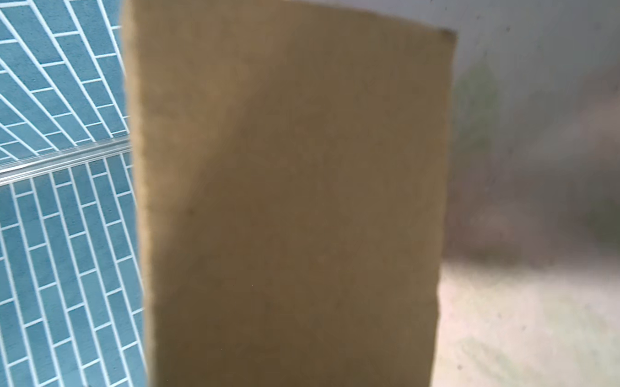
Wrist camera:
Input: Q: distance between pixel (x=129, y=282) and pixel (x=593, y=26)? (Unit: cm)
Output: 89.0
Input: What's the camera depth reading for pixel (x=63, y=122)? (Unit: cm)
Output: 66.7
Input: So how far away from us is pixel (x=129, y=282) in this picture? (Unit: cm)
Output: 75.9
